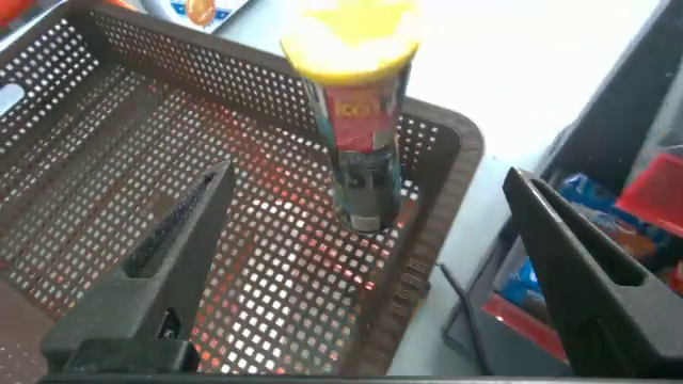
The surface at (254, 54) or the surface at (51, 137): which one is farther away from the camera? -> surface at (51, 137)
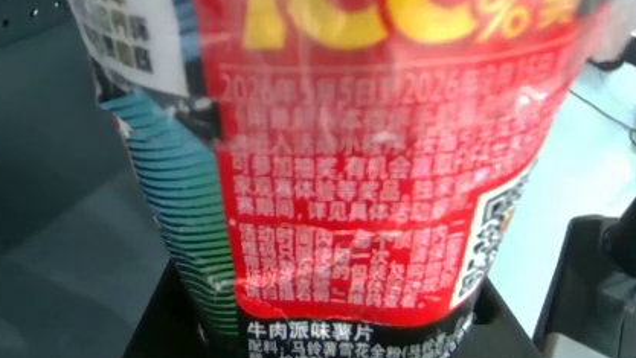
The surface at (19, 43) or the surface at (101, 305): which one is farther away from the camera? -> surface at (19, 43)
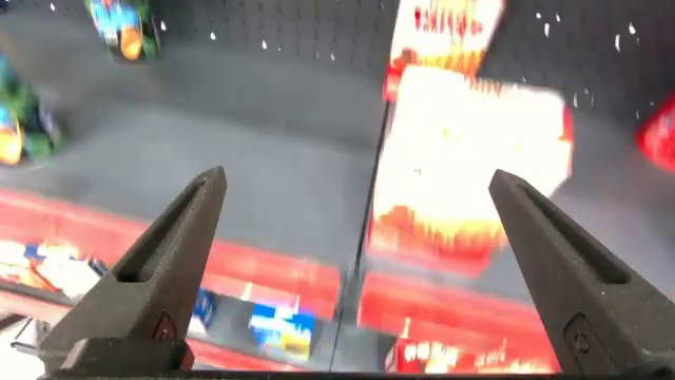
The surface at (469, 21) or the surface at (536, 350): which one is farther away from the camera? -> surface at (469, 21)
